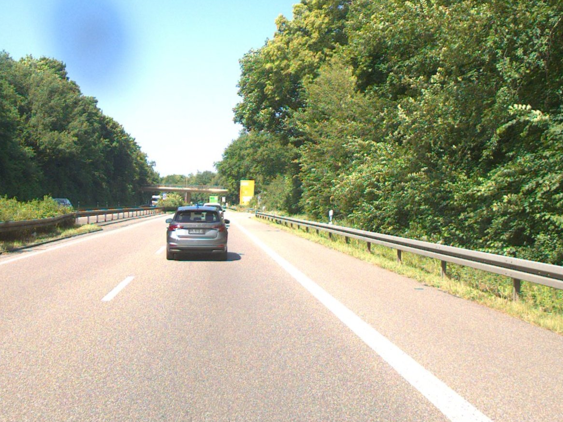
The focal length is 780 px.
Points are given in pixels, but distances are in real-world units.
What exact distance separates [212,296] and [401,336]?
14.6 feet

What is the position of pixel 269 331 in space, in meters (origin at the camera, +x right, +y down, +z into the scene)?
(-0.15, 1.41, 9.56)

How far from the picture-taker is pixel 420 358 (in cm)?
797

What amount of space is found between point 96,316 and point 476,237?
12.0 meters

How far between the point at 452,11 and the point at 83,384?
1157cm

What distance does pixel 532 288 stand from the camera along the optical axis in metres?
14.3

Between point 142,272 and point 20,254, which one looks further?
point 20,254

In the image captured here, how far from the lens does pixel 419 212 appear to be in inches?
977

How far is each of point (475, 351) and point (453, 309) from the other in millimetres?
3293

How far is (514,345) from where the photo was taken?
8.79 metres

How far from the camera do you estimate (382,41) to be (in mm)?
21468

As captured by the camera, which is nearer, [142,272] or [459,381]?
[459,381]

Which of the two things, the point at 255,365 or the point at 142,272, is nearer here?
the point at 255,365

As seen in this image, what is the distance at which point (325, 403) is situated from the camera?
19.9ft

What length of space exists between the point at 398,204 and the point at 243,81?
31.0 m

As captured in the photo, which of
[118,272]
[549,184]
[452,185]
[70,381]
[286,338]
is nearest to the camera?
[70,381]

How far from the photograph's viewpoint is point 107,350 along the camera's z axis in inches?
316

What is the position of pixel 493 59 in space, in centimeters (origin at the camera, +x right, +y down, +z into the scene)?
(450, -307, 1679)

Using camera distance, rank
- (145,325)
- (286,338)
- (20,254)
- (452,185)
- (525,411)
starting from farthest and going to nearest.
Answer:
1. (20,254)
2. (452,185)
3. (145,325)
4. (286,338)
5. (525,411)

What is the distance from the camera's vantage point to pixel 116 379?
6.75m

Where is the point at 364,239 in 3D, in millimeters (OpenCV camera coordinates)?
(2951, 981, 28032)

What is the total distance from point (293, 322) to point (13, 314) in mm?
3902

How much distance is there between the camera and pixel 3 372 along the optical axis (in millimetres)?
6955
